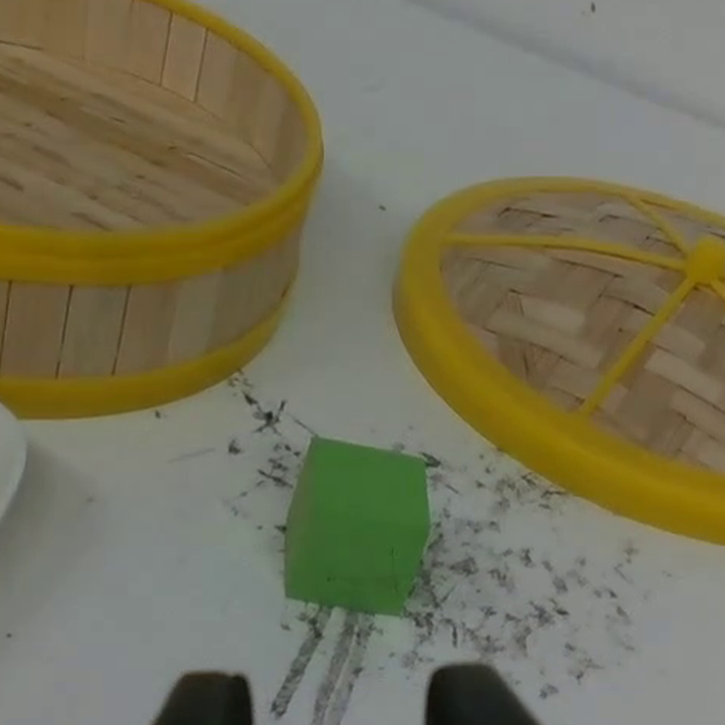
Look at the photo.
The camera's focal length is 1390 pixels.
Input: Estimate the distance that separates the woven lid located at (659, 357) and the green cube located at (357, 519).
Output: 165 millimetres
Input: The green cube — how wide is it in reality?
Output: 40 millimetres
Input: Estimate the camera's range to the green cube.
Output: 388 millimetres
